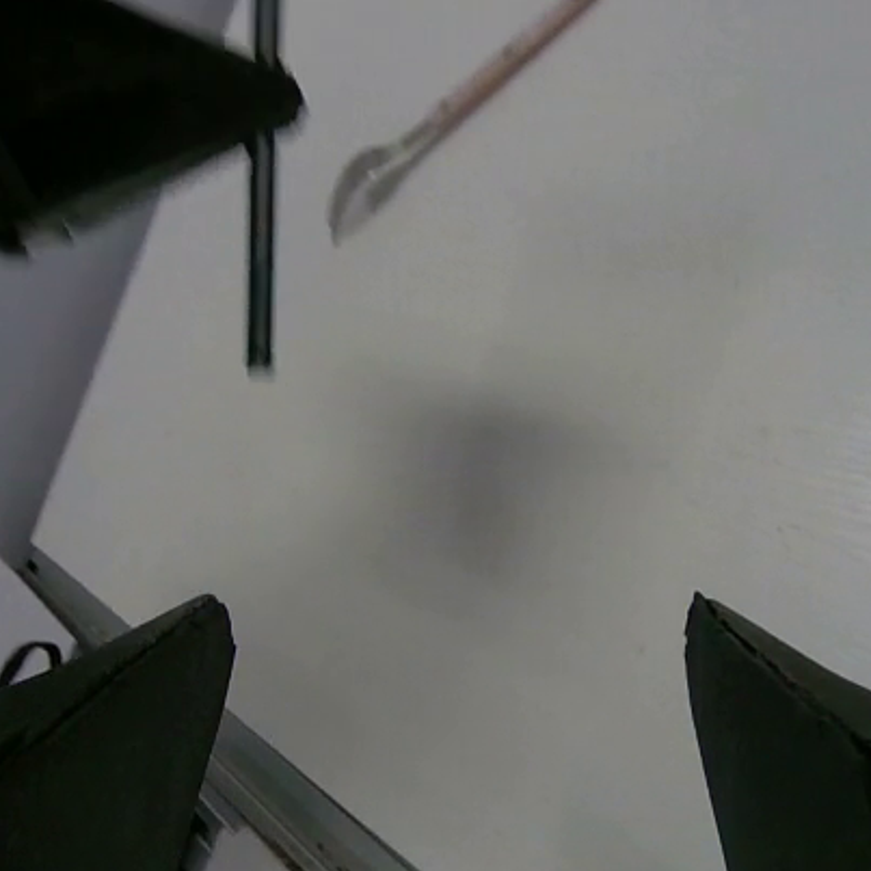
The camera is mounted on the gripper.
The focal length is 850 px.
forward reach from the fingertips to the pale pink handle at (465,91) - 42.7 centimetres.
